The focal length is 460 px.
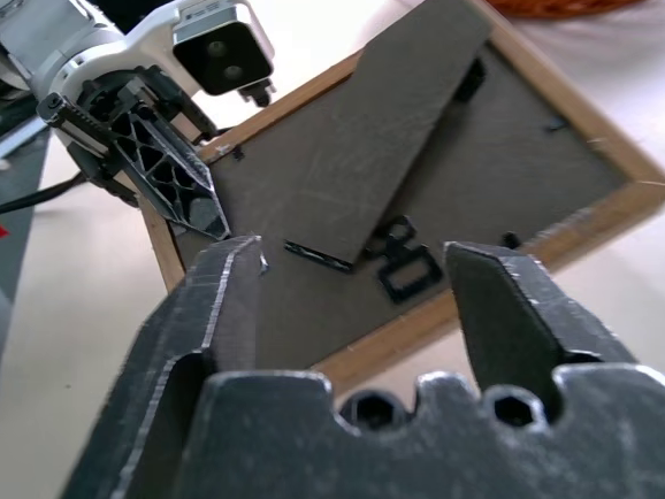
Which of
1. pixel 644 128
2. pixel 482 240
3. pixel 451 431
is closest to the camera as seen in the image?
pixel 451 431

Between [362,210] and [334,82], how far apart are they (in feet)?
0.237

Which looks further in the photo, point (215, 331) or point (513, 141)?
point (513, 141)

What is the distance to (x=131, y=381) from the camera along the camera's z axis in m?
0.062

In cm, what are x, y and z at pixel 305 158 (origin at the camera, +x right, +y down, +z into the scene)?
(-1.2, -4.0, 19.7)

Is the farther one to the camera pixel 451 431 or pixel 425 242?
pixel 425 242

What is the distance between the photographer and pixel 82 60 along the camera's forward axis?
0.193 m

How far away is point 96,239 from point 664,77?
0.407 m

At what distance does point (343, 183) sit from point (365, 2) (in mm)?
372

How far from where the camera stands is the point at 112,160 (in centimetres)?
19.2

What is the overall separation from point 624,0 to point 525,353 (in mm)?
371

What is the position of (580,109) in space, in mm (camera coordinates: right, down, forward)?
(92, -52, 167)

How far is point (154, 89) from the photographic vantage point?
0.196 metres

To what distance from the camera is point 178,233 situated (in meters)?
0.195

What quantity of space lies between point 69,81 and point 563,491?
0.223 metres

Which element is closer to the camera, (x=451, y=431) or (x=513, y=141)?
(x=451, y=431)

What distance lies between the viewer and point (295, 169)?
19.7cm

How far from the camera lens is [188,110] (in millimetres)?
205

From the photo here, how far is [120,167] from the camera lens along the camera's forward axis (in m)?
0.193

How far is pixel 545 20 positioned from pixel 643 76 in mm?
92

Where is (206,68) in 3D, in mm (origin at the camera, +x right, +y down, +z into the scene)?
(-60, -87, 214)

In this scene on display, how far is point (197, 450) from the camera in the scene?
52mm

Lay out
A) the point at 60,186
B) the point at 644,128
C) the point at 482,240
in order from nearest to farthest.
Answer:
the point at 482,240 < the point at 644,128 < the point at 60,186
